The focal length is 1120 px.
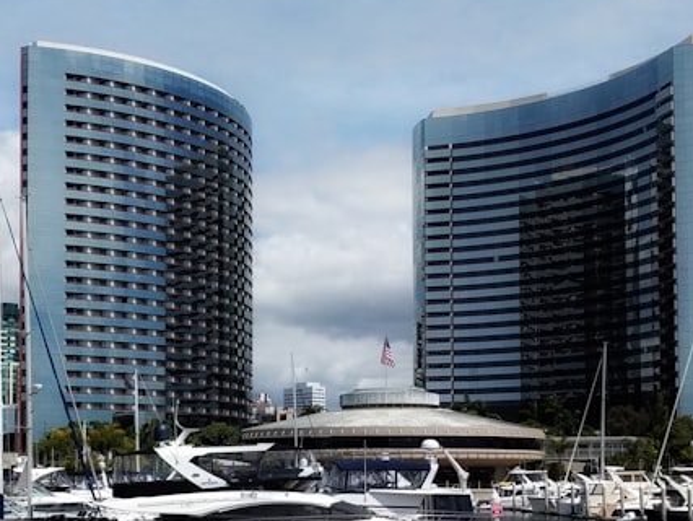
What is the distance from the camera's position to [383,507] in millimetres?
60642

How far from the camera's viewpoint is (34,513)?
6970 cm

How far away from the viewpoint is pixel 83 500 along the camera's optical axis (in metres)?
72.7

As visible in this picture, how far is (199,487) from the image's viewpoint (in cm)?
5892

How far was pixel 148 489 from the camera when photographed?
60086 millimetres

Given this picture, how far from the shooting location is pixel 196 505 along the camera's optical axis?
56.5m

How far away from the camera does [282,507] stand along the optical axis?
159ft

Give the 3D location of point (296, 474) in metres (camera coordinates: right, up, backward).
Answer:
(-3.22, -13.90, -71.44)

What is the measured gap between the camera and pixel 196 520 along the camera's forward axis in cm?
4814

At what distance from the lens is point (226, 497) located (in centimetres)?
5494
